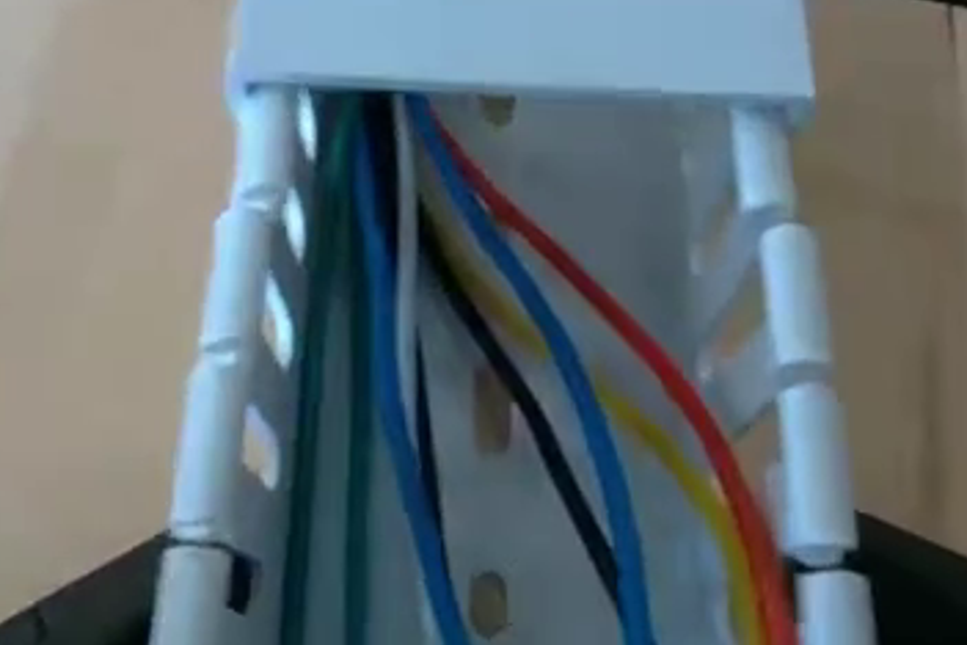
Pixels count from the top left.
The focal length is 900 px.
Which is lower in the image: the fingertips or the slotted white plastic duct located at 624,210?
the fingertips
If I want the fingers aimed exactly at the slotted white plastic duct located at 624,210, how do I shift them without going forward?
right 0.016 m and up 0.034 m
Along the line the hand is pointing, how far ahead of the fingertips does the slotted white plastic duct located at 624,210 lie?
0.035 m
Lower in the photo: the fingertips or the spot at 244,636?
the spot at 244,636
